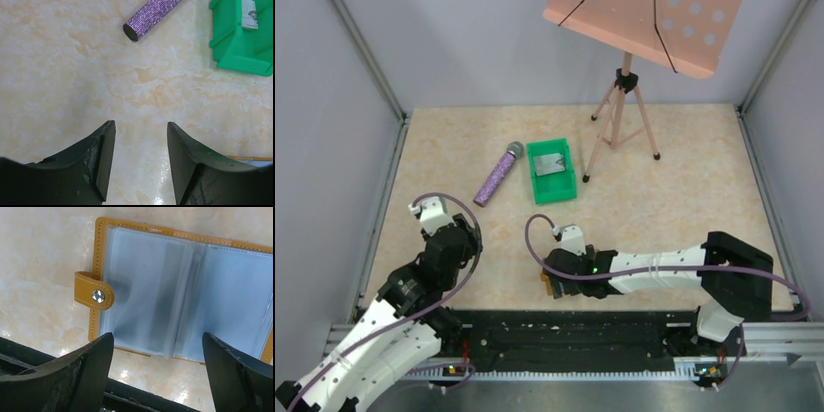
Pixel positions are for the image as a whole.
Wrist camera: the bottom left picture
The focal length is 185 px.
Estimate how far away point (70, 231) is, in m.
0.14
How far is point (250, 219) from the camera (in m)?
0.13
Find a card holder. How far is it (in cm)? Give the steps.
Position in the image: (220, 292)
Opposite edges: (176, 358), (199, 235)
Size in pixels = √((199 - 176)² + (358 - 235)²) = 125 px
Physical size ≈ 10.3 cm
Depth = focal length × physical size / size in pixels = 185 × 10.3 / 125 = 15.2 cm
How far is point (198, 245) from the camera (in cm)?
13.8
